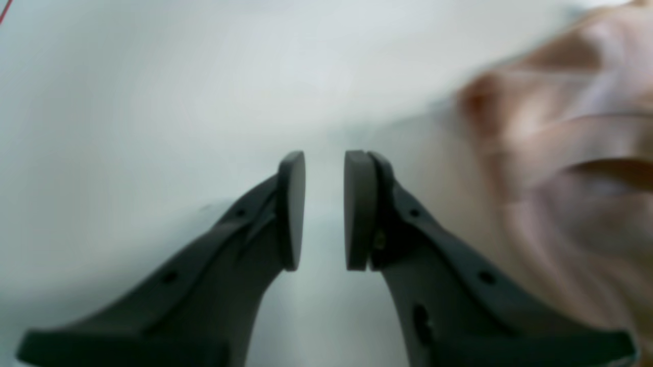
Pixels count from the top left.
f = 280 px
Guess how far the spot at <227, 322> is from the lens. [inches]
2.7 in
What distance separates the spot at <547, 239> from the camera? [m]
0.155 m
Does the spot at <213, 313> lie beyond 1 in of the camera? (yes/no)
Yes
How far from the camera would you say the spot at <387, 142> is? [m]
0.175 m
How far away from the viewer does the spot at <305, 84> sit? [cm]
19.2 cm
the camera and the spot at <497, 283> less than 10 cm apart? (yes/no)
Yes
